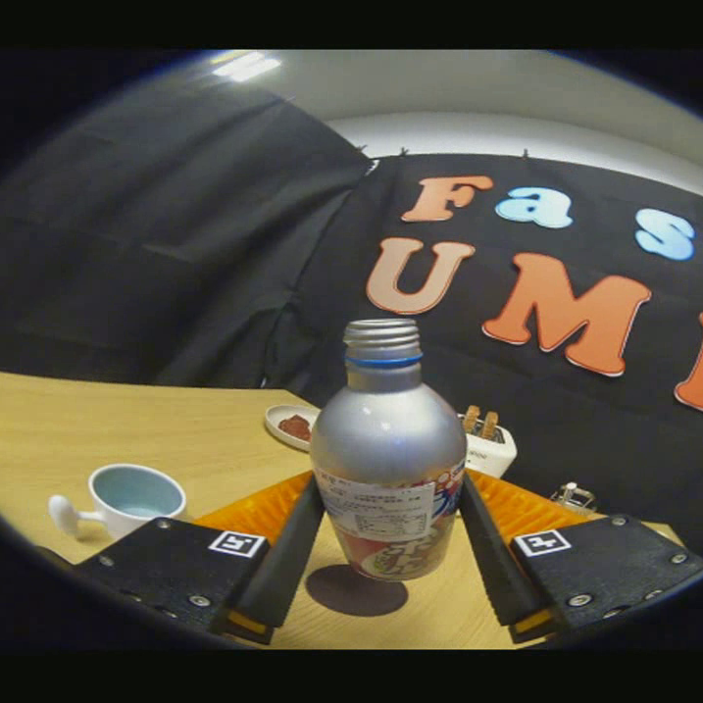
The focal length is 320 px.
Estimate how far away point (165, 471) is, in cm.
30.1
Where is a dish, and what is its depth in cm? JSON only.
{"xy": [280, 412], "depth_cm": 64.2}
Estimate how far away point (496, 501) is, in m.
0.109
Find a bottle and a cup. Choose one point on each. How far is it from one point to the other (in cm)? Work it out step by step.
Bottle: at (389, 436), depth ~ 10.5 cm
Cup: at (136, 493), depth ~ 17.8 cm
Difference in the image plane ~ 22.1 cm
Depth difference = 17.8 - 10.5 = 7.3 cm
Straight-line distance = sqrt(difference in the image plane**2 + depth difference**2) = sqrt(22.1**2 + 7.3**2) = 23.3 cm
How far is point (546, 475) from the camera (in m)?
0.677
